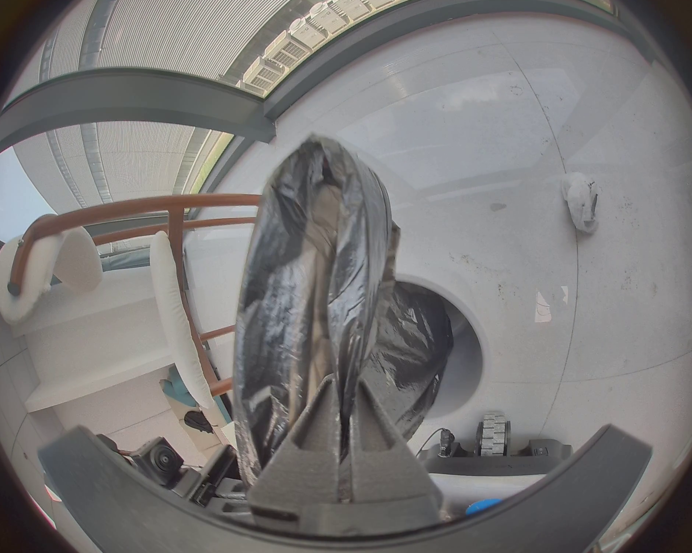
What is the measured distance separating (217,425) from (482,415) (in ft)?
10.70

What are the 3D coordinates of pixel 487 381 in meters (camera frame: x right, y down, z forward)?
(0.339, 0.249, 0.358)

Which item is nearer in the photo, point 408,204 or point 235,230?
point 408,204

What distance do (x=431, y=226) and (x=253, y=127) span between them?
683mm

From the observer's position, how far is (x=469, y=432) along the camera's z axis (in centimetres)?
38.9

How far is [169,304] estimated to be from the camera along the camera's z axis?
243 mm

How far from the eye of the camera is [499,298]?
1.080ft

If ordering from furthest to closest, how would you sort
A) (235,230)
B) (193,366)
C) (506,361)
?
(235,230)
(506,361)
(193,366)

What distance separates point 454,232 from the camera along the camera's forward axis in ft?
1.19

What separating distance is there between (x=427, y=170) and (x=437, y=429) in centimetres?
70.6

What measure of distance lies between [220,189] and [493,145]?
1304 millimetres

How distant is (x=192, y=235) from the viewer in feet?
5.11

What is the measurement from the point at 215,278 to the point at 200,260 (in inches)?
15.97

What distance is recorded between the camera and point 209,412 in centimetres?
194.6

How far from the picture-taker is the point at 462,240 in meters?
0.36

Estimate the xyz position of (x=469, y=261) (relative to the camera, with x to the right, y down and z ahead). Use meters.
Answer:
(0.255, -0.031, 0.355)

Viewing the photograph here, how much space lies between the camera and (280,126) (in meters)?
0.60

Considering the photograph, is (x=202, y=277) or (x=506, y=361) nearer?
(x=506, y=361)

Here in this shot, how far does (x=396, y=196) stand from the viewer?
420 millimetres

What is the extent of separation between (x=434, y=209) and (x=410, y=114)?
238mm

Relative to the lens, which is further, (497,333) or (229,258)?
(229,258)

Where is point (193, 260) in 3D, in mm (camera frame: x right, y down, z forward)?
(-1551, -171, 1638)

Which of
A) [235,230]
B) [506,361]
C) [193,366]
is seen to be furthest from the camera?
[235,230]
